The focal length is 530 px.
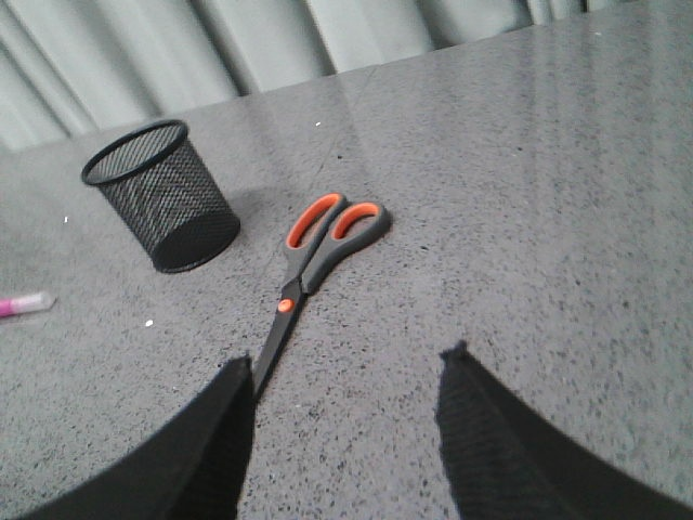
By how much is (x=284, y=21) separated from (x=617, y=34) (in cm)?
38.5

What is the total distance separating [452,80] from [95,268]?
0.399 meters

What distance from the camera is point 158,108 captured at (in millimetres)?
824

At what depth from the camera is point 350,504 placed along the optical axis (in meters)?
0.238

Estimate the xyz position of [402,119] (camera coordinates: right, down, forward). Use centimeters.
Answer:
(5.1, -12.8, 52.7)

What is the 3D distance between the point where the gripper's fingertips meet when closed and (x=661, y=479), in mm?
157

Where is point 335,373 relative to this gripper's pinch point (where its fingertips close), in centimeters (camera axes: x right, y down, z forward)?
(-1.0, 3.9, 18.3)

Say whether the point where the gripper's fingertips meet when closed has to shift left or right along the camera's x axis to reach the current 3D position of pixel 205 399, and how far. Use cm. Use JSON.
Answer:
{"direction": "left", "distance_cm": 2.6}

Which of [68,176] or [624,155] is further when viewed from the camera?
[68,176]

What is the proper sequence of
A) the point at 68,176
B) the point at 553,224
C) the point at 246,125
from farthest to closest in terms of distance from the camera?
the point at 68,176, the point at 246,125, the point at 553,224

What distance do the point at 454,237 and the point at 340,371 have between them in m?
0.122

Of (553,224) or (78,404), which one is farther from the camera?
(78,404)

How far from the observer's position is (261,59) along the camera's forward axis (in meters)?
0.709

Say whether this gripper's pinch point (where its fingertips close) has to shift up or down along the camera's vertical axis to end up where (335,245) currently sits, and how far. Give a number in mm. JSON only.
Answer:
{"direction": "up", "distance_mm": 34}

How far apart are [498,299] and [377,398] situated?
0.293 ft

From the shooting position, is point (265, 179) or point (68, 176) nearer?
point (265, 179)

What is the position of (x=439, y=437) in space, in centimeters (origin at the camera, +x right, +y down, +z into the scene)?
(4.1, 8.8, 24.9)

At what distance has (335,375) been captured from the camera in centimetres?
29.9

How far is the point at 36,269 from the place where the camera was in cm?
54.2

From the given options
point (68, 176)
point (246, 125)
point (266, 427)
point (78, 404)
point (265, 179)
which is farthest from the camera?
point (68, 176)

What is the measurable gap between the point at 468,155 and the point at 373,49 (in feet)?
0.979

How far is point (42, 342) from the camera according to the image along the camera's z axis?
0.429 metres

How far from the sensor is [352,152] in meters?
0.510

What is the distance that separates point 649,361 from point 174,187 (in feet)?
1.099

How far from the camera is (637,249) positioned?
296 mm

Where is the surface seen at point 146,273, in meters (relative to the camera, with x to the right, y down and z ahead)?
(-0.176, 0.021, 0.459)

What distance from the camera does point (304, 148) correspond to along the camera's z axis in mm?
555
